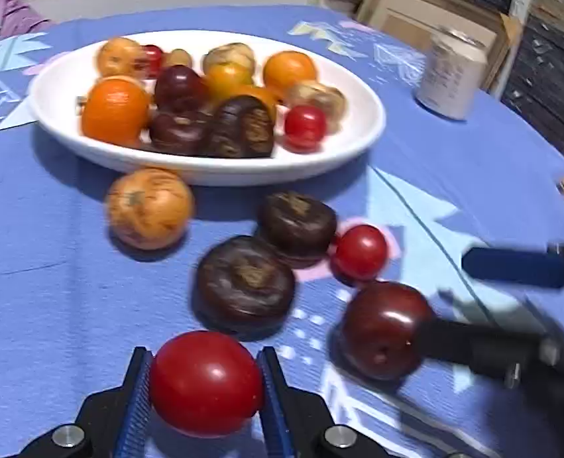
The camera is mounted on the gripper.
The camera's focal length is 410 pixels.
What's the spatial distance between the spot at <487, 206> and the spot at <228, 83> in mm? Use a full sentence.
The Euclidean distance from the spot at <487, 206> to the spot at <228, 83> measures 211mm.
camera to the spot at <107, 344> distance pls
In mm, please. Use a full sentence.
The depth of the spot at <107, 344> is 147mm.
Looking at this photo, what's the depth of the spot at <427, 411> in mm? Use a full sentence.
The spot at <427, 411> lies at roughly 154mm from the camera.
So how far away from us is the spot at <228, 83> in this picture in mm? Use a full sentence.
The estimated depth of the spot at <228, 83> from the camera is 272mm.
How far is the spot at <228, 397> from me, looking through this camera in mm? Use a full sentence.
Relative to the camera, the spot at <228, 397> sits at a depth of 97mm.
